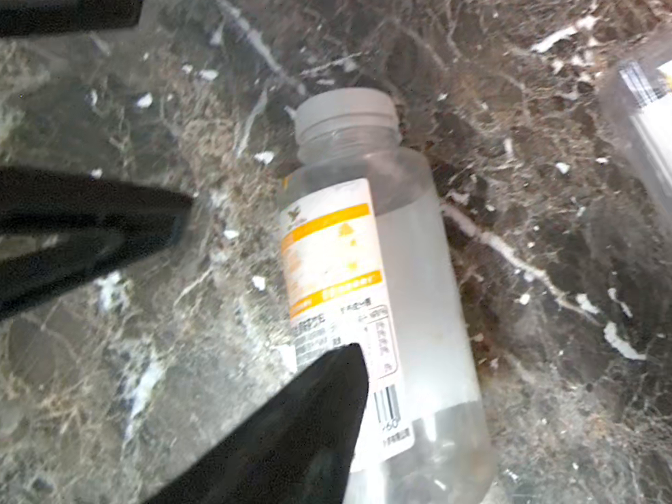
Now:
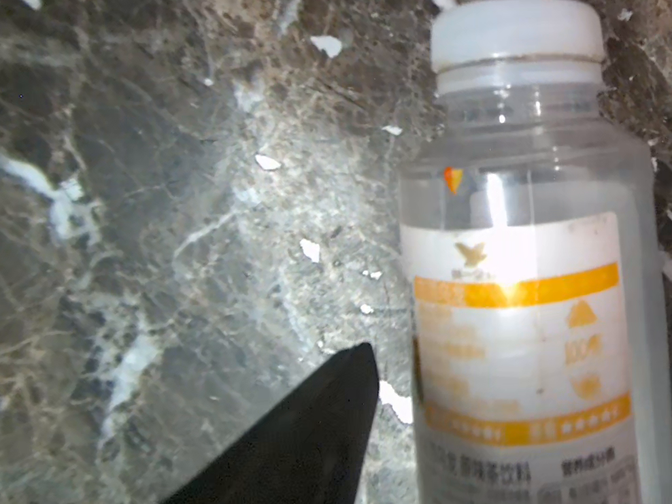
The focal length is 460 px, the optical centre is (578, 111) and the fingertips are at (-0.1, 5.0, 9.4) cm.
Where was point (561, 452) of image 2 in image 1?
[339, 303]
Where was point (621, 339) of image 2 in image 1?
[372, 241]
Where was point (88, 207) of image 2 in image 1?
[123, 286]
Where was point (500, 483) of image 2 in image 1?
[312, 328]
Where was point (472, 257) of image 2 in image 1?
[294, 216]
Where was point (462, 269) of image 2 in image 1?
[291, 224]
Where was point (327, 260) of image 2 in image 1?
[270, 286]
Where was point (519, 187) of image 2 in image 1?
[323, 173]
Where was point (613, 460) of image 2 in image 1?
[371, 305]
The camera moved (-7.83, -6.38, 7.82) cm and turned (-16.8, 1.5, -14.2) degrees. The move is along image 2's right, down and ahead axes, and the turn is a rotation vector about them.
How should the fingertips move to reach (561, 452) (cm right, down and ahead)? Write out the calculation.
Match in image 1: (339, 303)
Lens distortion: small
With the camera's turn undone = (339, 303) rotated by (16.8, -1.5, 14.2) degrees = (315, 100)
Shift in y = 100 - 452 = -352 px
Pixels from centre = 100 - 111 = -11 px
Depth = (focal length × move down - pixels from centre × move ahead) / shift = (460 × (-6.38) - (-11) × 7.82) / (-352) = (-2934.8 - (-86.02)) / (-352) = -2848.78 / (-352) = 8.1 cm
Right of the camera ≈ -0.3 cm
Down from the camera ≈ 5.6 cm
From the fingertips = (right, down, depth) - fingertips = (-0.3, 5.6, 8.1) - (-0.1, 5.0, 9.4) = (-0.2, 0.6, -1.3) cm
Between the fingers? yes
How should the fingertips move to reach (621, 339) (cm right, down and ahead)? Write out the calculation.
Match in image 1: (372, 241)
Lens distortion: small
With the camera's turn undone = (372, 241) rotated by (16.8, -1.5, 14.2) degrees = (353, 50)
Shift in y = 50 - 339 = -289 px
Pixels from centre = 50 - 111 = -61 px
Depth = (focal length × move down - pixels from centre × move ahead) / shift = (460 × (-6.38) - (-61) × 7.82) / (-289) = (-2934.8 - (-477.02)) / (-289) = -2457.78 / (-289) = 8.5 cm
Right of the camera ≈ 0.8 cm
Down from the camera ≈ 3.9 cm
From the fingertips = (right, down, depth) - fingertips = (0.8, 3.9, 8.5) - (-0.1, 5.0, 9.4) = (0.9, -1.1, -0.9) cm
Between the fingers? maybe
